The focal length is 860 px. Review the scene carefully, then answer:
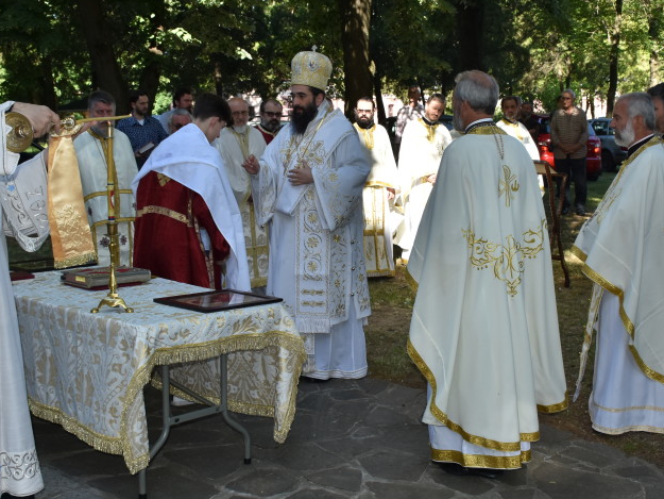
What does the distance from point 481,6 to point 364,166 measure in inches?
554

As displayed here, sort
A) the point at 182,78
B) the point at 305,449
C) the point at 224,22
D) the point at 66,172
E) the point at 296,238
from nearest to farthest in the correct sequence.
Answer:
the point at 66,172 < the point at 305,449 < the point at 296,238 < the point at 224,22 < the point at 182,78

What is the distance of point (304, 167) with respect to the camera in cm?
648

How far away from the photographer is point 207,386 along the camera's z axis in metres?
5.73

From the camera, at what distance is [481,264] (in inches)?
184

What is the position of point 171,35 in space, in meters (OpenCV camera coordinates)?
(-4.08, -5.43, 21.76)

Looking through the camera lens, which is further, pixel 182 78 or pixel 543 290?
pixel 182 78

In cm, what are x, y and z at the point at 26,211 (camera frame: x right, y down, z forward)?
(-142, -18, 404)

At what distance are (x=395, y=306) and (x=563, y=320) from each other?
178cm

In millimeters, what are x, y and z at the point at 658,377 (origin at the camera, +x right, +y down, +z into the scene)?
(2019, 789, 5303)

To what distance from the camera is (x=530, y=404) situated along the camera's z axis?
184 inches

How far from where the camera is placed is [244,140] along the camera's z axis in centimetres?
1041

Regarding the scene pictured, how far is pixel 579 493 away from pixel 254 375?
2.02 metres

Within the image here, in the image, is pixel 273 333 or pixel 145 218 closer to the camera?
pixel 273 333

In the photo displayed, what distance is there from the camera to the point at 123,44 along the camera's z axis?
958 inches

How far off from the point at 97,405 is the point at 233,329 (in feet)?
2.55

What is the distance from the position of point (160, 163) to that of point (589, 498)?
3.20 meters

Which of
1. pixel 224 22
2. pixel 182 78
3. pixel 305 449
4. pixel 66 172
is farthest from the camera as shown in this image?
pixel 182 78

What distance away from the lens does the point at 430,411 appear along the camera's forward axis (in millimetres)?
4835

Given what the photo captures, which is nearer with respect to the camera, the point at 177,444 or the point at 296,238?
the point at 177,444

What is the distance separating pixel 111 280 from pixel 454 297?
72.7 inches

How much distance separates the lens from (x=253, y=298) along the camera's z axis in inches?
190

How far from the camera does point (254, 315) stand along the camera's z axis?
4675 mm
